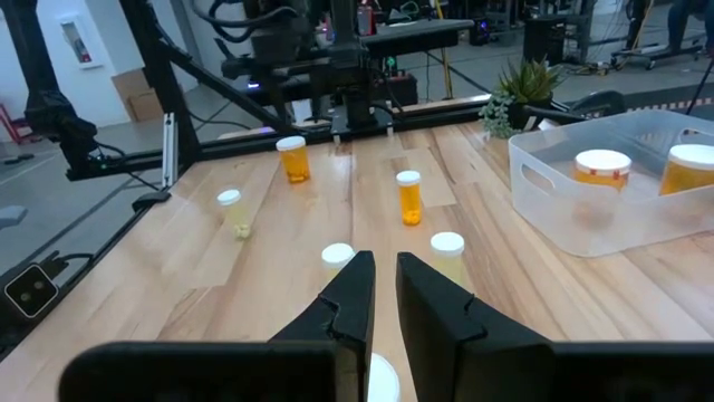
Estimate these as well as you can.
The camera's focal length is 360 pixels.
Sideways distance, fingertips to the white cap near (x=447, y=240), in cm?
Looks like 6.2 centimetres to the right.
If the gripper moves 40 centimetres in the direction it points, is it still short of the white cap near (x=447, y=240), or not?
nope
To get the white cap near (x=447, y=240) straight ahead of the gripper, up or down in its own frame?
The gripper should go down.
